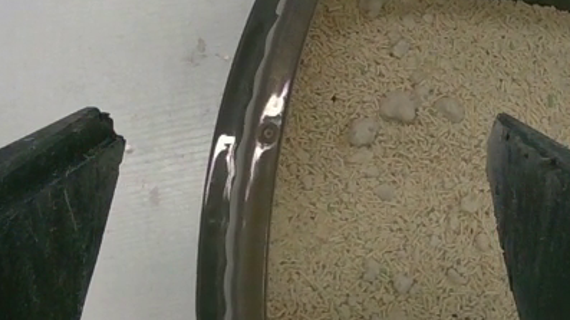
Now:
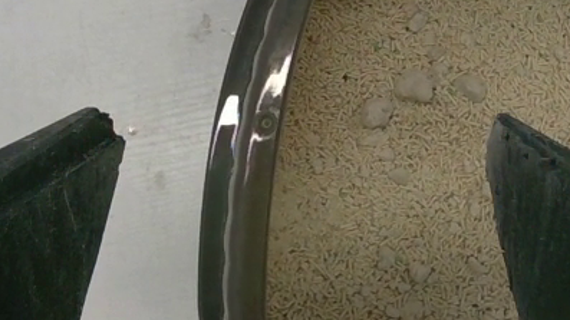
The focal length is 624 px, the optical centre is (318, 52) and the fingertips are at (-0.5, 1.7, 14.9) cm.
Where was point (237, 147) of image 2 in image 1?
[240, 156]
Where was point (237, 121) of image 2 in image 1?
[239, 133]
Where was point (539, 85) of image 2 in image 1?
[512, 107]
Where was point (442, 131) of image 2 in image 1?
[424, 149]
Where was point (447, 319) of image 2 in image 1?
out of view
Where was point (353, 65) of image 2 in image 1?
[341, 87]
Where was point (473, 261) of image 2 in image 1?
[452, 273]
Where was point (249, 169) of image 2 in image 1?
[252, 176]
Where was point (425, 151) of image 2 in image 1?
[408, 168]
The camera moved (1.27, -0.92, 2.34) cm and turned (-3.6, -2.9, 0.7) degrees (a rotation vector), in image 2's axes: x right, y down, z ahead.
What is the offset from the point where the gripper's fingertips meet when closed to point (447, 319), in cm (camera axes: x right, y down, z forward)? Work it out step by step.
Same point in image 1: out of view, so can't triangulate
Depth ≈ 31.6 cm
Right of the camera = (x - centre x) · depth / focal length = (447 - 318) · 31.6 / 624 = 6.5 cm
Down from the camera = (y - centre y) · depth / focal length = (319 - 52) · 31.6 / 624 = 13.5 cm
From the fingertips = (right, down, depth) - fingertips = (6.5, 13.5, 31.6) - (-0.5, 1.7, 14.9) = (7.0, 11.8, 16.7) cm
If I closed now, would that point be between the fingertips? no
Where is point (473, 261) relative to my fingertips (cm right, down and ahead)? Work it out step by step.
Same point in image 1: (452, 273)
Lens distortion: small
With the camera's turn undone = (452, 273) rotated by (3.6, 2.9, -0.7) degrees = (485, 230)
Disparity in y = 230 - 261 = -31 px
Pixels from centre = 230 - 52 = 178 px
Depth = (focal length · move down - pixels from centre · move ahead) / disparity = (624 · (-0.92) - 178 · 2.34) / (-31) = (-574.08 - 416.52) / (-31) = -990.6 / (-31) = 32.0 cm
Right of the camera = (x - centre x) · depth / focal length = (473 - 318) · 32.0 / 624 = 7.9 cm
Down from the camera = (y - centre y) · depth / focal length = (261 - 52) · 32.0 / 624 = 10.7 cm
From the fingertips = (right, down, depth) - fingertips = (7.9, 10.7, 32.0) - (-0.5, 1.7, 14.9) = (8.4, 9.0, 17.1) cm
If I closed now, would that point be between the fingertips? no
